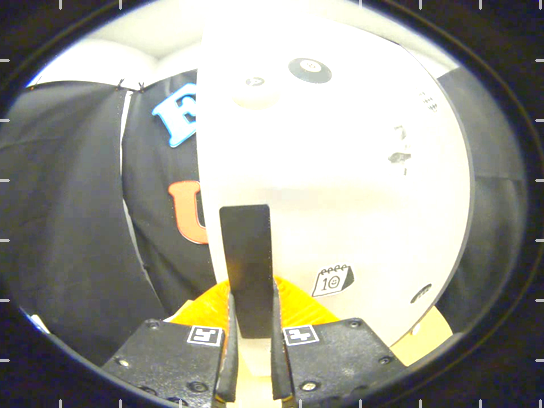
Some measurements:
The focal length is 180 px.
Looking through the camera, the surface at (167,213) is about seventy-three centimetres away.
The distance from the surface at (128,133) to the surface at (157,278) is ninety-one centimetres.
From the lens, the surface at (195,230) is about seventy-three centimetres away.
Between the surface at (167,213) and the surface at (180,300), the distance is fifty centimetres.
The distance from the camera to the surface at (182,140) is seventy-one centimetres.
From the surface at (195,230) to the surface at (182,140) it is forty-seven centimetres.
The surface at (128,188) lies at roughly seventy-one centimetres from the camera.
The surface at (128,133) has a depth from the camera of sixty-nine centimetres.
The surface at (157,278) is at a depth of seventy centimetres.
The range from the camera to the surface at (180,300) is sixty-nine centimetres.
